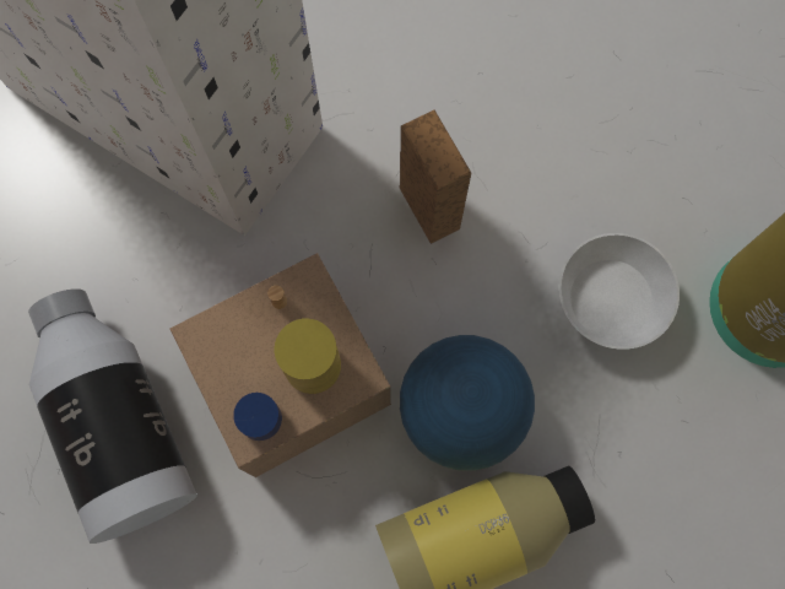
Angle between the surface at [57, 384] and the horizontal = 19 deg
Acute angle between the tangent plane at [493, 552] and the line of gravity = 69 deg
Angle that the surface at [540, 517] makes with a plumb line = 60 deg
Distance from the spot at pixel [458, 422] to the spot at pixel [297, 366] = 8.1 centimetres
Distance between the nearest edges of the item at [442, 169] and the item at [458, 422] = 6.1 centimetres
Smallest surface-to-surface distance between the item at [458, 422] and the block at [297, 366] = 0.4 centimetres
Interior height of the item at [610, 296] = 1.8 centimetres
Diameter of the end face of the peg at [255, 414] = 2.0 centimetres
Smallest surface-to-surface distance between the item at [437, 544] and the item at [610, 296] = 6.4 centimetres
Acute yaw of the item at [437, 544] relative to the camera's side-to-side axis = 22 deg
